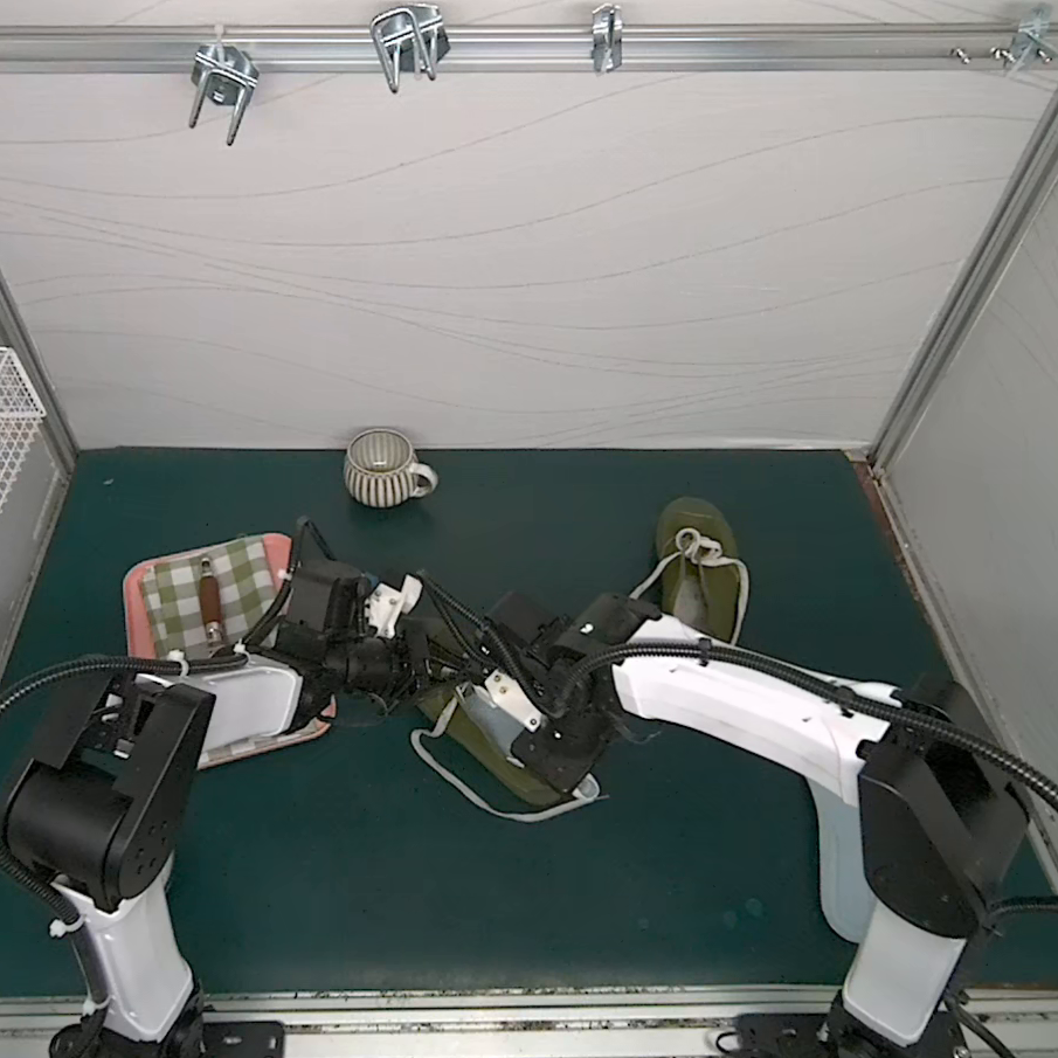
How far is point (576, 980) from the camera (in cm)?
80.3
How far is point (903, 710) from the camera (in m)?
0.499
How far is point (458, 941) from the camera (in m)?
0.831
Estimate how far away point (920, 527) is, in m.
1.224
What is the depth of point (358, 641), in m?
0.841
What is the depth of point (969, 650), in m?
1.095
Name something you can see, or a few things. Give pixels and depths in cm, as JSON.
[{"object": "brown handled spatula", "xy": [208, 590], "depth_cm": 106.2}, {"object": "ribbed ceramic mug", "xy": [381, 468], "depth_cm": 113.4}]
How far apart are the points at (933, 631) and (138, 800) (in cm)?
97.6
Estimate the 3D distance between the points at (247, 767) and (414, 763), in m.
0.180
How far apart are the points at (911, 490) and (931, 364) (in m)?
0.202
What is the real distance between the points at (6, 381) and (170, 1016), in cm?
54.4
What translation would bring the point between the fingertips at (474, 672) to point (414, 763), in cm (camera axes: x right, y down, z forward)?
-6.4, 10.4, 2.7
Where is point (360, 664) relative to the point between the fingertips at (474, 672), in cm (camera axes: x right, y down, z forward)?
-11.2, -2.1, -8.3
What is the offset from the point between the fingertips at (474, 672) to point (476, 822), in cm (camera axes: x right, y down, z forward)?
0.2, 15.7, -0.7
